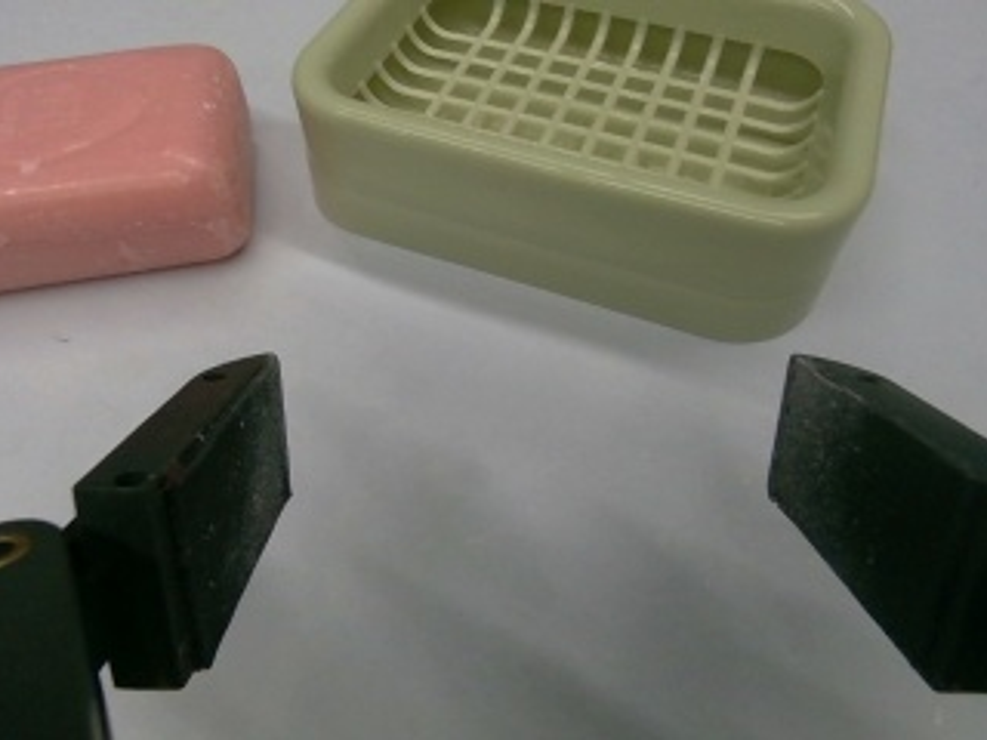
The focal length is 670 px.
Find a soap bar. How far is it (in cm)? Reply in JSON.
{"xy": [60, 171], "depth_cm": 13.7}
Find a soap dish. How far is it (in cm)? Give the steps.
Position in the image: (581, 183)
Edges: (313, 169), (874, 169)
Span in the image = 874 - 313 = 561 px
Real span ≈ 11.5 cm
Depth = focal length · real span / span in the image = 670 · 11.5 / 561 = 13.7 cm
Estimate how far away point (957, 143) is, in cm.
17.7
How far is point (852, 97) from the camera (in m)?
0.139
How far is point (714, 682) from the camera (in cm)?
10.9
